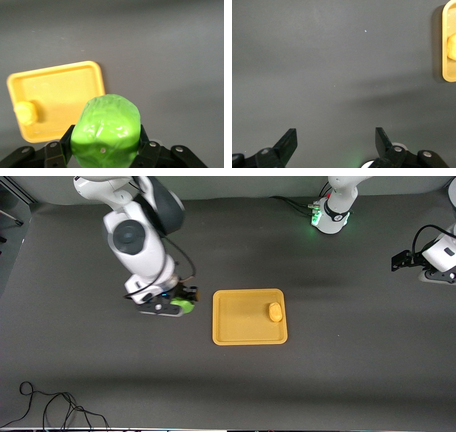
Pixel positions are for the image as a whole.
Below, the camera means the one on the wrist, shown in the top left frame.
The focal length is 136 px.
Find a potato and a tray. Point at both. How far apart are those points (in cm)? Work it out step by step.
Potato: at (25, 112), depth ~ 45.6 cm
Tray: at (63, 73), depth ~ 48.0 cm
Offset across the image ~ 18.1 cm
Depth offset = 48.0 - 45.6 = 2.4 cm
Total distance = sqrt(offset across the image**2 + depth offset**2) = sqrt(18.1**2 + 2.4**2) = 18.3 cm
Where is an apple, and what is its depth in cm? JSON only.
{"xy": [105, 131], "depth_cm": 11.0}
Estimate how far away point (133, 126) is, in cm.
11.9
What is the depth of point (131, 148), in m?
0.116
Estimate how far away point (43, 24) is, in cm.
45.7
